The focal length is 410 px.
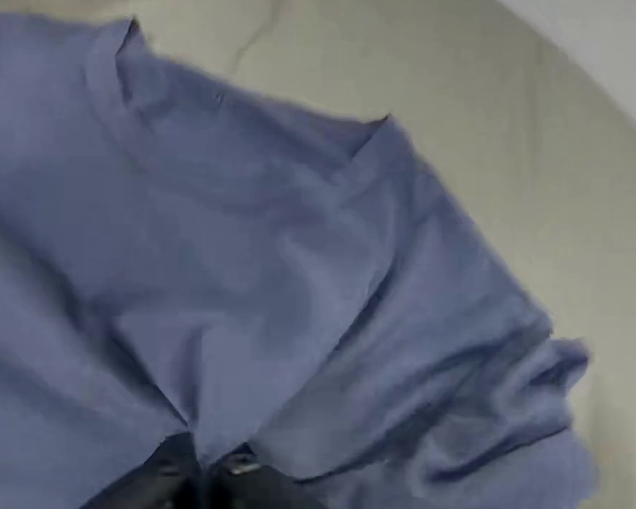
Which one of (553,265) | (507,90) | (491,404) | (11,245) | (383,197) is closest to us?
(11,245)

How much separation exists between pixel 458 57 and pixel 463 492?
413 millimetres

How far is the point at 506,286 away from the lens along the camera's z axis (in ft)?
0.765

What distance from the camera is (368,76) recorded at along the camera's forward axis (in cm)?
30.2

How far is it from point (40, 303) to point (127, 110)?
0.114 meters

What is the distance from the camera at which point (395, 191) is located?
231 mm

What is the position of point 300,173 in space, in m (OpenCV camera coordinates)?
(-0.008, -0.042, 0.211)

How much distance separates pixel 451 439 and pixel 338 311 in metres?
0.081

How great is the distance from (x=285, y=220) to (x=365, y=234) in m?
0.042

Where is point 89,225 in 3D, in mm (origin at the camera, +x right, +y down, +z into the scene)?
(-97, -14, 155)

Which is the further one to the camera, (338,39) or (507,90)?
(507,90)

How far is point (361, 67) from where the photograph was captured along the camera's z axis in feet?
1.007

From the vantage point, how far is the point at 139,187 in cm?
17.3

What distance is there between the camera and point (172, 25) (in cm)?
25.1

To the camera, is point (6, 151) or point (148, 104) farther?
point (148, 104)

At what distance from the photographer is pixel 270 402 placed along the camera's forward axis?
148mm

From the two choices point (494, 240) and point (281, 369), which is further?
point (494, 240)

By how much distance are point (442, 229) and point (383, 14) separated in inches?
11.32

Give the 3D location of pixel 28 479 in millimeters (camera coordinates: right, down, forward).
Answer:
(-98, 83, 104)

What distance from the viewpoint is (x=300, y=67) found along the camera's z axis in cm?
27.4

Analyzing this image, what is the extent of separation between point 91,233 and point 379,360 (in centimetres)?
13.9

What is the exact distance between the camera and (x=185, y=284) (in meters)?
0.156

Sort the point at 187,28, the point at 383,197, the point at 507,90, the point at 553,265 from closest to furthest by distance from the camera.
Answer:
1. the point at 383,197
2. the point at 187,28
3. the point at 553,265
4. the point at 507,90
